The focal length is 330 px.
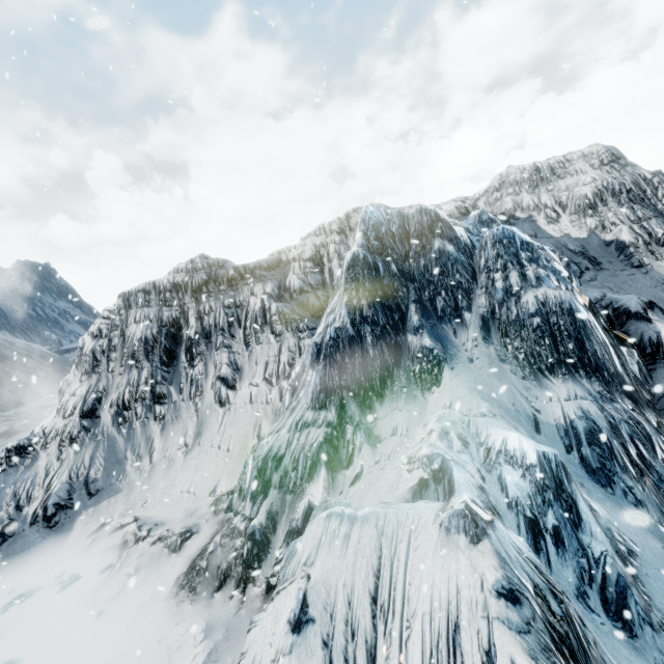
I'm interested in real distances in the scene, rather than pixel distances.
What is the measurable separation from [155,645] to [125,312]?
8418 millimetres

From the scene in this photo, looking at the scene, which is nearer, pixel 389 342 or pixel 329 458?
pixel 329 458

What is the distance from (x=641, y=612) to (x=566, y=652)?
1237 millimetres

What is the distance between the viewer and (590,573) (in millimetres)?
2920

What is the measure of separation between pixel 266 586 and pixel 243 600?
11.4 inches

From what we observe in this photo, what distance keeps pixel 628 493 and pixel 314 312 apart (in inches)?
302

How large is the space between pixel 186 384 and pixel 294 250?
6203 millimetres

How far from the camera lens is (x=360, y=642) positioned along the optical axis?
252 centimetres

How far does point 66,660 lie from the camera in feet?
13.2

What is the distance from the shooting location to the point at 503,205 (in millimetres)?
10391

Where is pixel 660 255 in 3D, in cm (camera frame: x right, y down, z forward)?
(756, -175, 764)

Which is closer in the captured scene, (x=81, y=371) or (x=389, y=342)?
(x=389, y=342)

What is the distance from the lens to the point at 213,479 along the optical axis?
22.2ft

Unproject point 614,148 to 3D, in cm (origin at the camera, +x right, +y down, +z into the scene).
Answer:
(801, -519, 941)

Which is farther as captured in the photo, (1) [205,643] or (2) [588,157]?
(2) [588,157]

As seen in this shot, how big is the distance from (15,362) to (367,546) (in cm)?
3349

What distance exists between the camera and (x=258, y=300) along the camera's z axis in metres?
10.1

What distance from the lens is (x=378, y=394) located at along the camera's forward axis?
5938 millimetres

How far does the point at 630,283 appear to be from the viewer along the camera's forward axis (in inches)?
287

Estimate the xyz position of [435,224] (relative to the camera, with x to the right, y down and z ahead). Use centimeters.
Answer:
(262, -272, 842)

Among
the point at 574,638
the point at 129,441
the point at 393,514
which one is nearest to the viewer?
the point at 574,638

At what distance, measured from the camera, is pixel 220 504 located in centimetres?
562

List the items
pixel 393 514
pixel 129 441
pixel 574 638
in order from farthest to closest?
1. pixel 129 441
2. pixel 393 514
3. pixel 574 638
